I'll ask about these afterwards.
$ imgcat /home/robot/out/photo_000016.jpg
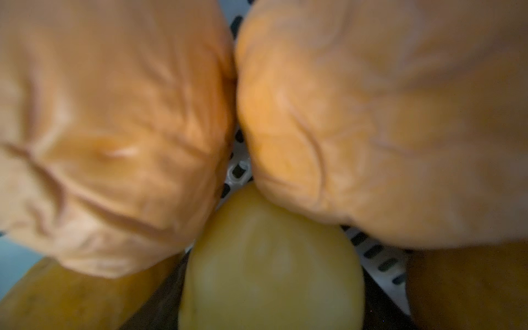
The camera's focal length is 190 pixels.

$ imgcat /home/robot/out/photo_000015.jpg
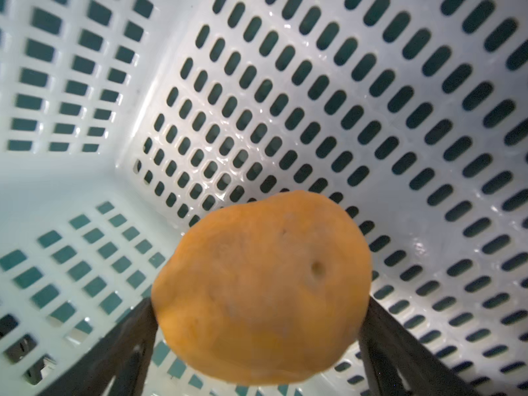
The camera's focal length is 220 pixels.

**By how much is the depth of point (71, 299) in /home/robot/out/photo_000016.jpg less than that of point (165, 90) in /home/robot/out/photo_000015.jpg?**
6.0 centimetres

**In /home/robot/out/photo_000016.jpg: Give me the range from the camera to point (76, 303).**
About 5.6 centimetres

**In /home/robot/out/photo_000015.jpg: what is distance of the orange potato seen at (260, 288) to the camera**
About 7.5 centimetres

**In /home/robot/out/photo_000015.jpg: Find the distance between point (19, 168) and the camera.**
About 9.6 centimetres

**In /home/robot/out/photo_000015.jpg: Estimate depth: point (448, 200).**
About 10.3 centimetres

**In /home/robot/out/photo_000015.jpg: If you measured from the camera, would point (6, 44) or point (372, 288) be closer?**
Point (6, 44)

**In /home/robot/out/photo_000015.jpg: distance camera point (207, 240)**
About 8.3 centimetres

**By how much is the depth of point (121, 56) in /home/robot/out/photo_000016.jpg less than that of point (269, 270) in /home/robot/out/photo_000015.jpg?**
3.3 centimetres

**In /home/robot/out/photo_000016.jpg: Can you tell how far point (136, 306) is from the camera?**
About 6.1 centimetres

